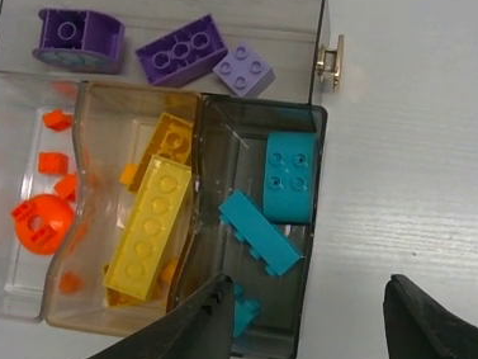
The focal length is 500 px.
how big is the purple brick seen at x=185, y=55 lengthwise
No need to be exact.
0.06 m.

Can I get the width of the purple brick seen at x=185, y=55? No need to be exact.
0.04 m.

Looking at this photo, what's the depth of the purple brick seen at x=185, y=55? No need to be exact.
0.36 m.

